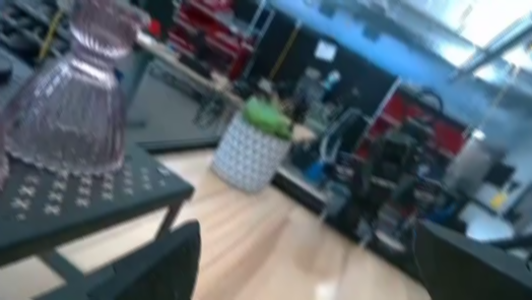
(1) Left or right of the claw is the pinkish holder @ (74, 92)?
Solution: Should be left.
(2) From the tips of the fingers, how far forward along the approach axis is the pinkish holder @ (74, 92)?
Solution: That'd be 8cm.
